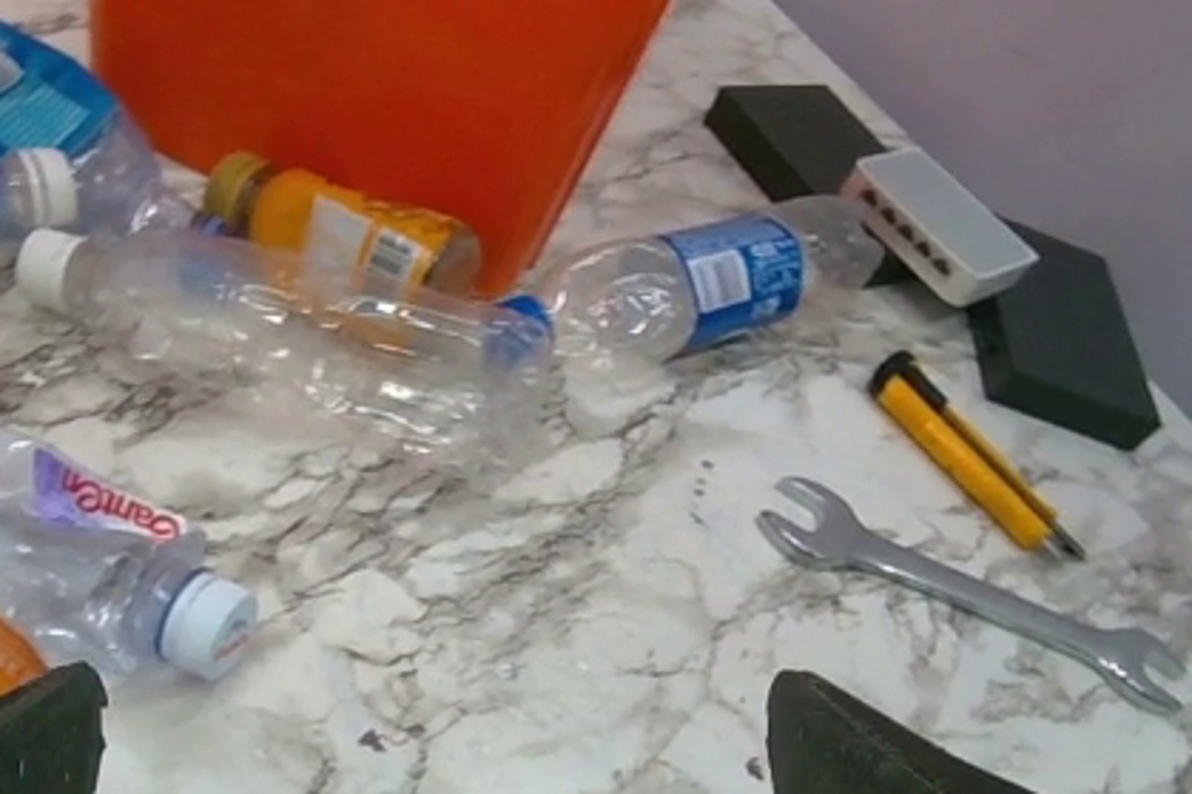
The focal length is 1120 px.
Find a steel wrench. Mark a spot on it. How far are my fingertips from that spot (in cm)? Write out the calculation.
Where the fingertips would meet: at (434, 696), depth ≈ 14.9 cm
Steel wrench: at (826, 542), depth ≈ 51.2 cm
Ahead = object depth - fingertip depth = 51.2 - 14.9 = 36.3 cm
Right of the fingertips ≈ 16.4 cm
Down from the fingertips ≈ -2.5 cm
Straight-line distance = sqrt(ahead^2 + right^2 + down^2) = sqrt(36.3^2 + 16.4^2 + (-2.5)^2) = 39.9 cm
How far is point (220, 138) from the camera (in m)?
0.515
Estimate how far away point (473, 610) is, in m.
0.436
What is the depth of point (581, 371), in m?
0.538
